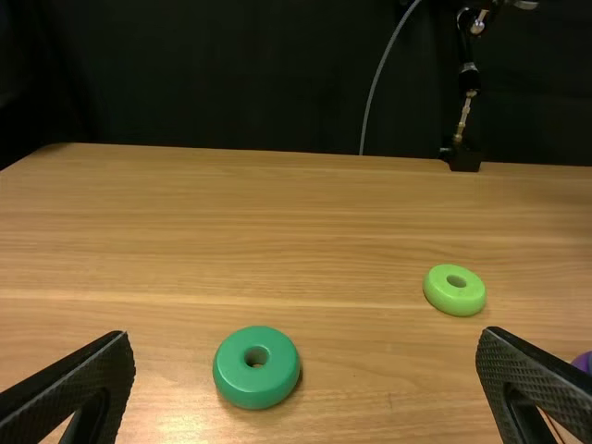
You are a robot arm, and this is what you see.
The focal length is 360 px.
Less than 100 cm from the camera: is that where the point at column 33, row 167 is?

yes

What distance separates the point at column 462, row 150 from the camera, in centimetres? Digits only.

57.3

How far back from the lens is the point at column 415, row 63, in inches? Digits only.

24.9

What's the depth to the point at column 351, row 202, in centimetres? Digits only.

47.1

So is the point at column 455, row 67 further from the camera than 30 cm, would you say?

yes

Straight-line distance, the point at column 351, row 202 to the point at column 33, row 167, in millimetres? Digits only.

450

